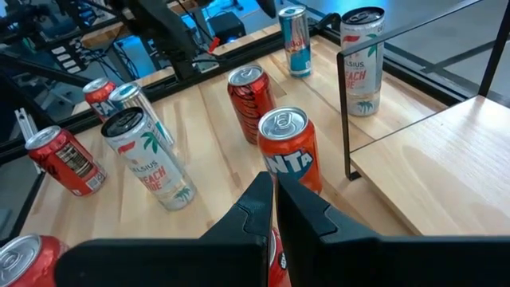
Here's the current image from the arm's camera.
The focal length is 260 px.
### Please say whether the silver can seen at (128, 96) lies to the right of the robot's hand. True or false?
False.

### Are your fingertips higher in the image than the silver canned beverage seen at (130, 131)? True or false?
False.

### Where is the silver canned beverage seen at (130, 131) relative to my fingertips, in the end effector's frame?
6.0 inches left, 1.4 inches down, 7.2 inches forward.

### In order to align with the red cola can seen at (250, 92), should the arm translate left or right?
Left.

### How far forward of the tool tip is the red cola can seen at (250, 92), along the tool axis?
Around 10.8 inches.

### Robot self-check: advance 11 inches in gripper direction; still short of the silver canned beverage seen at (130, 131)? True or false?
False.

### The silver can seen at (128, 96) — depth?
Around 16.4 inches.

